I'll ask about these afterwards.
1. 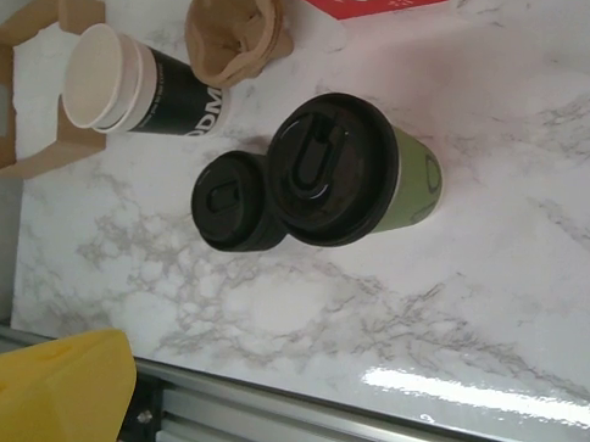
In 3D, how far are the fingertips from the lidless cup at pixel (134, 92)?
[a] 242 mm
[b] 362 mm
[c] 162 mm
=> b
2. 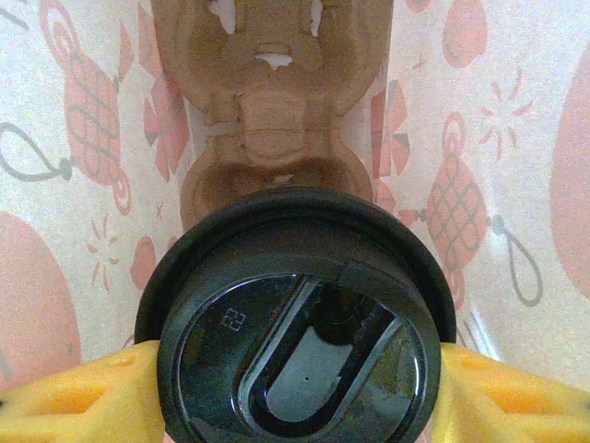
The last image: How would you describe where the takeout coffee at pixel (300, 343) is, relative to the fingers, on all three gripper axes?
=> 1 mm right; 13 mm up; 7 mm back.
